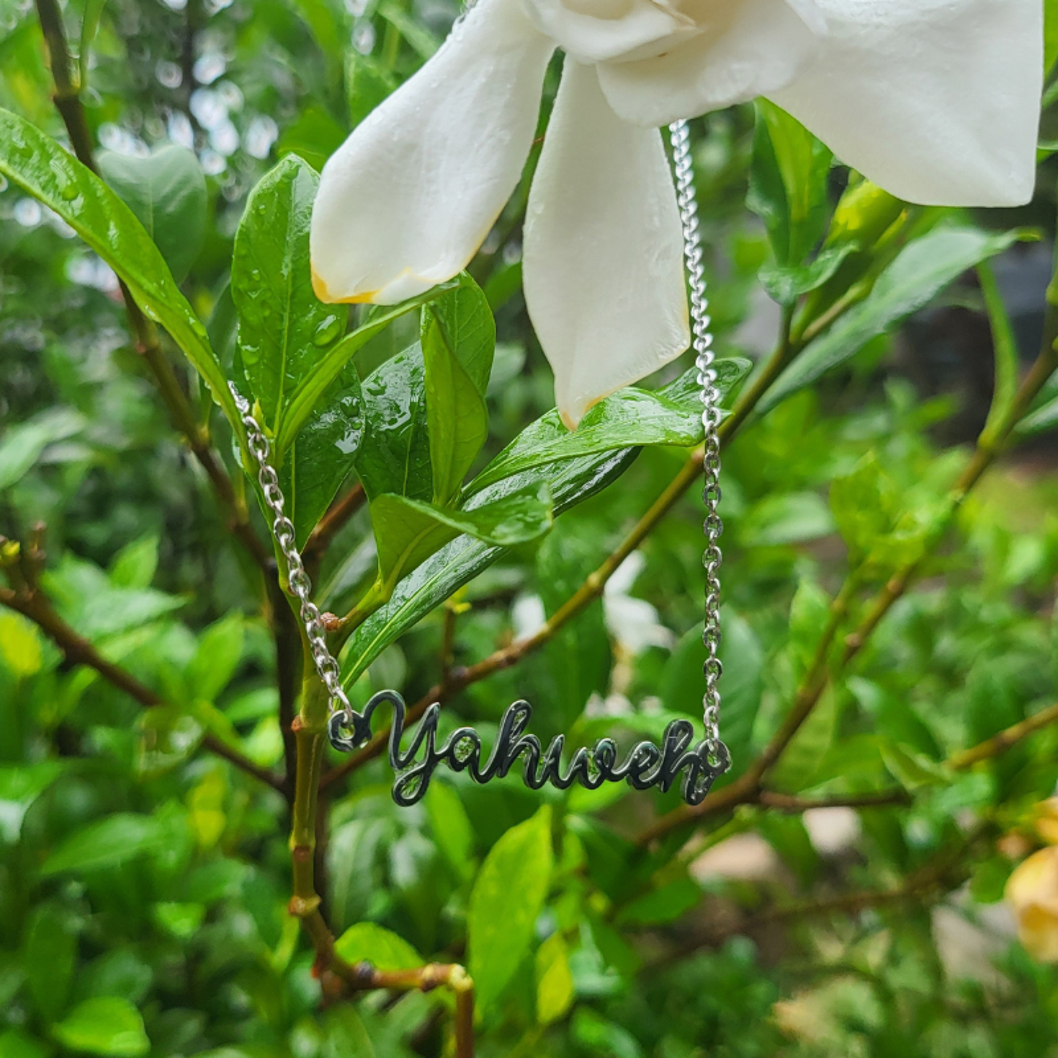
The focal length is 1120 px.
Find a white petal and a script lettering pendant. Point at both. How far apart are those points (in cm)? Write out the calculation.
White petal: pixel (602, 249), depth ≈ 12.2 cm
Script lettering pendant: pixel (534, 758), depth ≈ 13.9 cm
Offset across the image ≈ 5.9 cm
Depth offset = 13.9 − 12.2 = 1.7 cm
Distance = √(offset across the image² + depth offset²) = √(5.9² + 1.7²) = 6.1 cm
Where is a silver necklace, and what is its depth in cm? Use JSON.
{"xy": [520, 714], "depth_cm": 13.6}
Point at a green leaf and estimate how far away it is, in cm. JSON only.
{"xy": [472, 557], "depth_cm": 13.3}
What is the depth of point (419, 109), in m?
0.12
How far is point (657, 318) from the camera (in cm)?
12.2
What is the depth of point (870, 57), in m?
0.12
